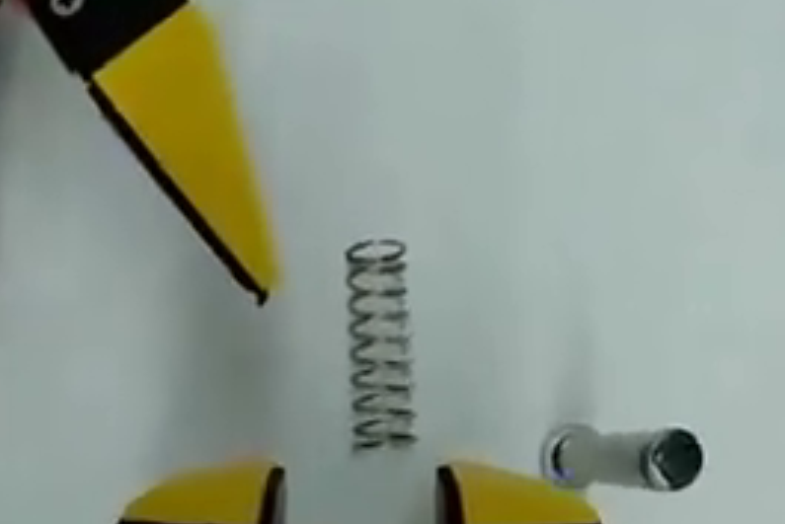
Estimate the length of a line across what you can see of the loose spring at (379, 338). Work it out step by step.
True span ≈ 5.3 cm
Edge pixels: (376, 240), (384, 444)
Span in pixels = sqrt((384 - 376)^2 + (444 - 240)^2) = 204 px
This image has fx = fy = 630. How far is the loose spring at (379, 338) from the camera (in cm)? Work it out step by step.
Depth = focal length * true span / span in pixels = 630 * 5.3 / 204 = 16.4 cm
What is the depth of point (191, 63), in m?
0.10
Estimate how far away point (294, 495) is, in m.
0.14
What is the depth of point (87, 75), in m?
0.09
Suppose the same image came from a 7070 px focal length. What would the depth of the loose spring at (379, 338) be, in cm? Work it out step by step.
Depth = focal length * true span / span in pixels = 7070 * 5.3 / 204 = 183.7 cm
